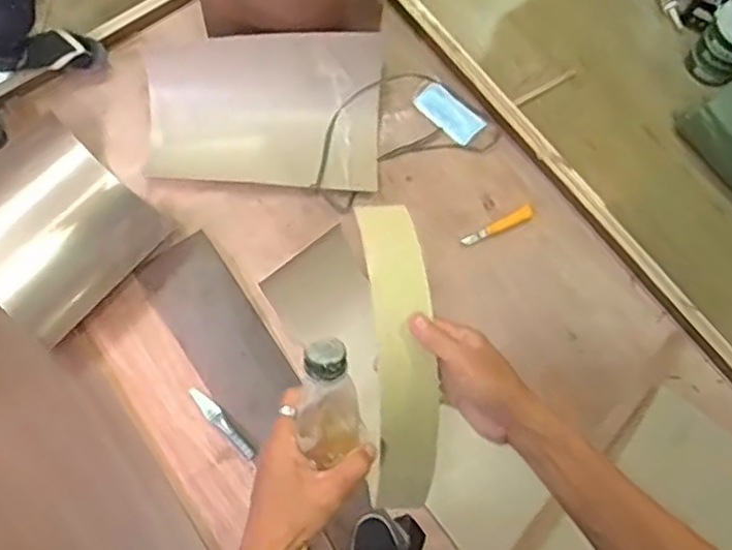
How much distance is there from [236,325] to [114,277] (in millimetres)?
319

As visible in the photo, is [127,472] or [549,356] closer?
[127,472]

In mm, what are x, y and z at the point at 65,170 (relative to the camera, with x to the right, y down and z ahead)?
(-745, -260, 1603)

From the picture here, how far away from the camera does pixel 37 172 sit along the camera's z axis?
62.72 inches

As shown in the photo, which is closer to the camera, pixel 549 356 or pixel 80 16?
pixel 549 356

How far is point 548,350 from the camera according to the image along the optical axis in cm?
160.5

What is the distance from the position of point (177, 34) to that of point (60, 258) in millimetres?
641

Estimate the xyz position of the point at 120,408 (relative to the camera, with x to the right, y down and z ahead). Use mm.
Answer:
(-552, 300, 1461)

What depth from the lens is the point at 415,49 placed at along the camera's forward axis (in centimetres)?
176.2

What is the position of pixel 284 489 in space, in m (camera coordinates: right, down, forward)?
(-0.061, 0.160, 0.493)

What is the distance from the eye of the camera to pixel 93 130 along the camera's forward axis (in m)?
1.741

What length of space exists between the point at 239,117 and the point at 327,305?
57.0cm

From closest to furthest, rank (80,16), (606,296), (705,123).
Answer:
(606,296) < (705,123) < (80,16)

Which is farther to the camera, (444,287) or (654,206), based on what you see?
(654,206)

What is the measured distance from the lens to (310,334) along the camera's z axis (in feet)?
4.646

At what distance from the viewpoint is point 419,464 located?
0.638 meters

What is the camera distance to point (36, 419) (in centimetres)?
144.4

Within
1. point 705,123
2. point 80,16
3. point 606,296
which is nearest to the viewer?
point 606,296

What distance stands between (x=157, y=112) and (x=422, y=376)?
1.324 m

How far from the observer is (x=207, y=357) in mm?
1528

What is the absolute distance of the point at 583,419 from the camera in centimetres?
158.8

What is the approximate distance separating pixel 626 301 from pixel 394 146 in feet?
2.213

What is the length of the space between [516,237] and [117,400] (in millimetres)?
1010
